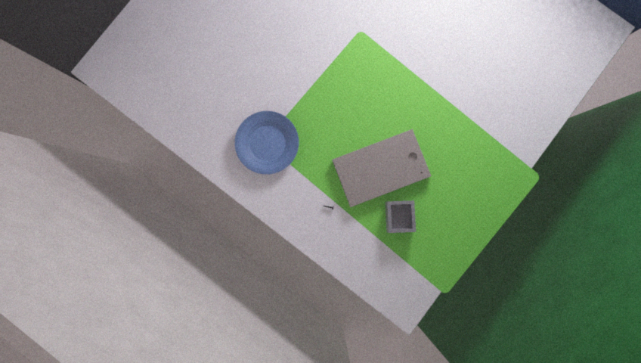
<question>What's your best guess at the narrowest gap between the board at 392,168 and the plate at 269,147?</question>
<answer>90 millimeters</answer>
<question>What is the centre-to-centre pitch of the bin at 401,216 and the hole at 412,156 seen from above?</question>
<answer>154 millimeters</answer>
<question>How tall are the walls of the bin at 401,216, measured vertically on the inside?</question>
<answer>25 millimeters</answer>
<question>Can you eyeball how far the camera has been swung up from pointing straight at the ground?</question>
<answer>4 degrees</answer>
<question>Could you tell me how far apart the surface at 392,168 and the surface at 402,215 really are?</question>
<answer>123 millimeters</answer>
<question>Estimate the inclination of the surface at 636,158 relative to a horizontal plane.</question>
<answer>90 degrees</answer>
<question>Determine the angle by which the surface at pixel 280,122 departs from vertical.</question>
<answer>64 degrees</answer>
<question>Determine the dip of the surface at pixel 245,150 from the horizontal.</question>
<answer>26 degrees</answer>
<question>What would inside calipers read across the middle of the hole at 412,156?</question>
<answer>23 millimeters</answer>
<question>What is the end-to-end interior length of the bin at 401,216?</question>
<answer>60 millimeters</answer>
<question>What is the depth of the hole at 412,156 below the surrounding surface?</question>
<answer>6 millimeters</answer>
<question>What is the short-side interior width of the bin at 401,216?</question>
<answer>50 millimeters</answer>
